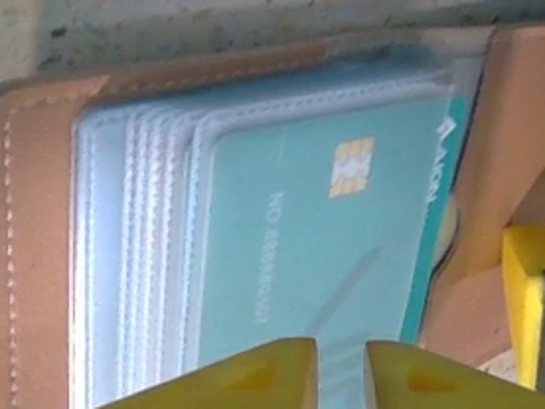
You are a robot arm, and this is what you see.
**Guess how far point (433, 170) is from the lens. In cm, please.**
That's 14.7 centimeters.

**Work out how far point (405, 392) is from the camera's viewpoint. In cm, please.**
The camera is 7.7 centimeters from point (405, 392).

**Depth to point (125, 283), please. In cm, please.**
The depth is 12.6 centimeters.

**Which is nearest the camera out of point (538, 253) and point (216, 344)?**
point (216, 344)

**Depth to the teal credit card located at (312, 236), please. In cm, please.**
It's about 13.7 centimeters away.

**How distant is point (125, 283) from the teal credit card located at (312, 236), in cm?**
They're about 3.3 centimeters apart.

